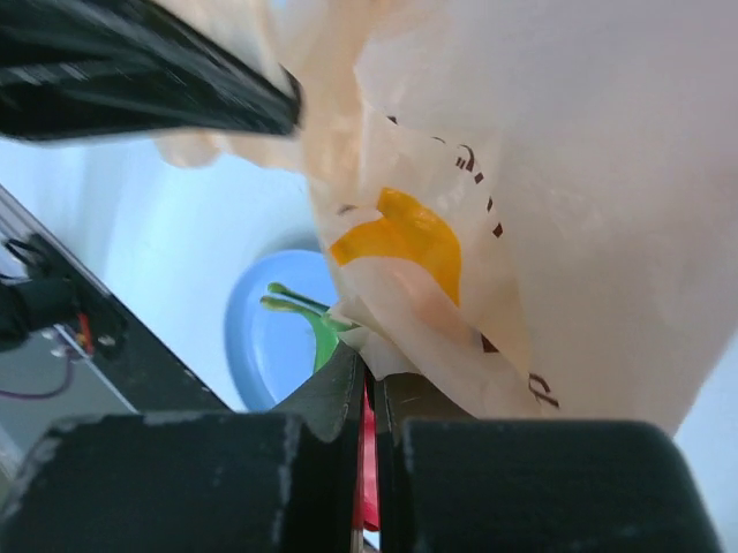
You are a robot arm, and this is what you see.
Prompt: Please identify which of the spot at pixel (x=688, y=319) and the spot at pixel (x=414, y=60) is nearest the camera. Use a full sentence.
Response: Between the spot at pixel (x=688, y=319) and the spot at pixel (x=414, y=60), the one that comes first in depth is the spot at pixel (x=688, y=319).

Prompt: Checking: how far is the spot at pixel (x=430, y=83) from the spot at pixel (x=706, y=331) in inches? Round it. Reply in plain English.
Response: Straight-line distance, the spot at pixel (x=430, y=83) to the spot at pixel (x=706, y=331): 9 inches.

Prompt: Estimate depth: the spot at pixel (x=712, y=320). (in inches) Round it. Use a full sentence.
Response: Looking through the camera, the spot at pixel (x=712, y=320) is about 10 inches away.

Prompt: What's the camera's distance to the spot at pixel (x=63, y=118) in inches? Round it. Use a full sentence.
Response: Relative to the camera, the spot at pixel (x=63, y=118) sits at a depth of 5 inches.

